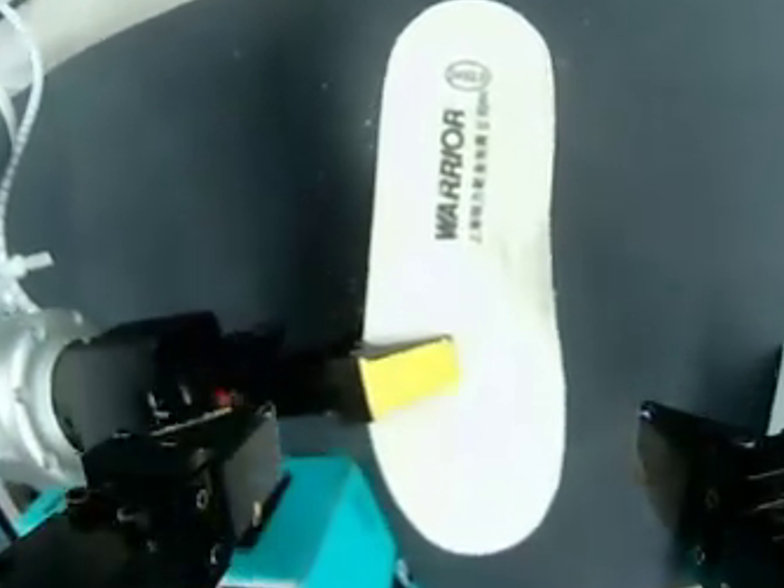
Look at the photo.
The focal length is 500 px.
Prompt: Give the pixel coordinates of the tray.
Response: no tray visible

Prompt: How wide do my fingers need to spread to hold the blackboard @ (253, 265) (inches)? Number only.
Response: blackboard not found

